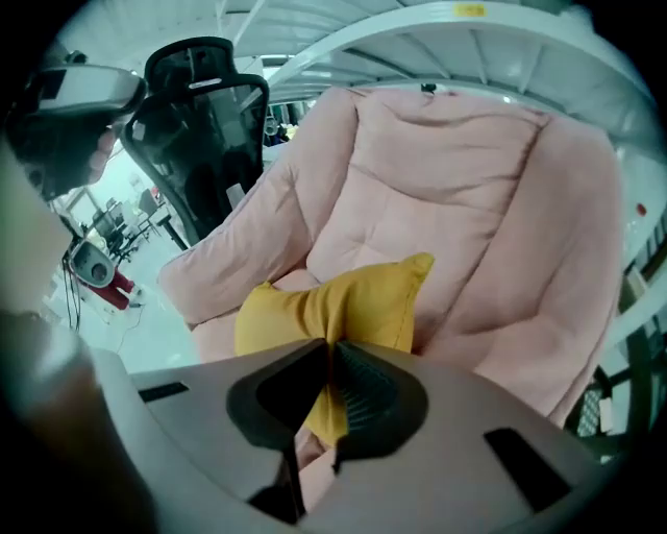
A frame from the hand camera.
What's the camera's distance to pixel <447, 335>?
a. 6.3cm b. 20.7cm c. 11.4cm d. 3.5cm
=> b.
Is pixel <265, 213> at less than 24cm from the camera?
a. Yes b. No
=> b.
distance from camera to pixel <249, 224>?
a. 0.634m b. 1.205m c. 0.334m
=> c.
